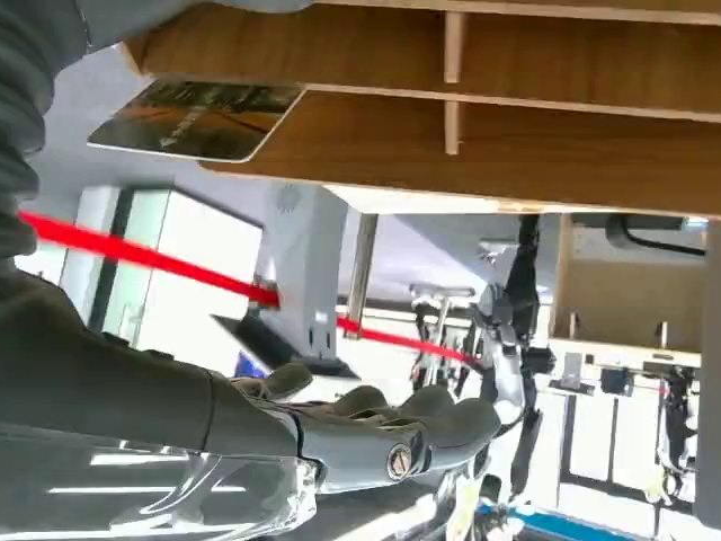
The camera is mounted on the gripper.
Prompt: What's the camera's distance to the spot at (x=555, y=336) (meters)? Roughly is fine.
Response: Around 2.4 m

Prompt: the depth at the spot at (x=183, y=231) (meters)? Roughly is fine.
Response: Around 3.4 m

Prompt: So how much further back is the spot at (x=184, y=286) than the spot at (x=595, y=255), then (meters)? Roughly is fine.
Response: Around 0.7 m

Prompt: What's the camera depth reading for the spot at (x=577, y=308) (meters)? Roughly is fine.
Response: Around 2.5 m

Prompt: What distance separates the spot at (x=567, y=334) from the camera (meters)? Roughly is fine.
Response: Around 2.4 m

